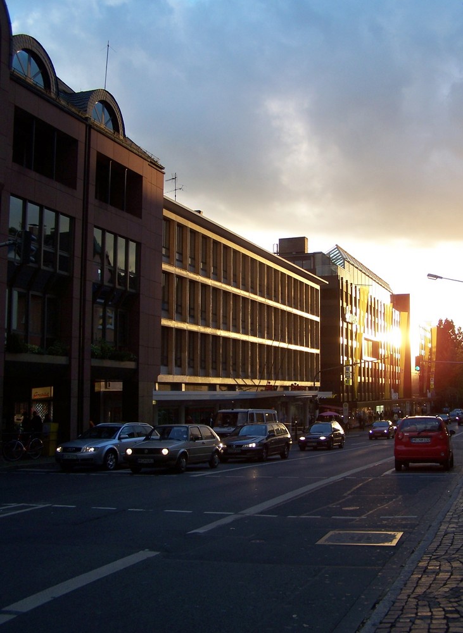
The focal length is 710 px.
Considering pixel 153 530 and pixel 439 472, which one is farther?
pixel 439 472

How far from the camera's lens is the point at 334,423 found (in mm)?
39875

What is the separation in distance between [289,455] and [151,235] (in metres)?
15.5

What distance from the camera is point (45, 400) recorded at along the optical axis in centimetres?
3484

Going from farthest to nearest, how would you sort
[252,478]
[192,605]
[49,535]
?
[252,478]
[49,535]
[192,605]

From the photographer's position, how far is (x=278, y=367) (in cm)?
6688

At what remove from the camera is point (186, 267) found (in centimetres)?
4841

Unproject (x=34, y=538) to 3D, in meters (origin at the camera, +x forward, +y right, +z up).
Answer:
(9.98, -2.78, -3.15)

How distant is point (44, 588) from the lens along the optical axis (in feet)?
23.2

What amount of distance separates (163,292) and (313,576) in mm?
38680

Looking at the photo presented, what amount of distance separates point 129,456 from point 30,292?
13.3m

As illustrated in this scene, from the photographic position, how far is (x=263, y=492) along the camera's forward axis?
1573cm

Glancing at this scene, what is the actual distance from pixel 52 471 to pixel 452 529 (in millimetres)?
16124

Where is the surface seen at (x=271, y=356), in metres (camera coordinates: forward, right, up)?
(65.38, 3.69, -3.72)

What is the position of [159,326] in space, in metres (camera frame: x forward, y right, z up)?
(40.97, -4.15, -0.61)

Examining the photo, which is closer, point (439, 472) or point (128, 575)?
point (128, 575)

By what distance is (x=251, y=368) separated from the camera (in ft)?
198

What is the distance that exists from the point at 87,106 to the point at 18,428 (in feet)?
53.8

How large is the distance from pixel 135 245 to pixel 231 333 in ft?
60.3

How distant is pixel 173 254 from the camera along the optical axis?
46469mm

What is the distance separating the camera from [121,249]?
37.7 metres

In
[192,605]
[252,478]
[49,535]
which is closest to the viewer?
[192,605]

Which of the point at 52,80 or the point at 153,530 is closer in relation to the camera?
the point at 153,530
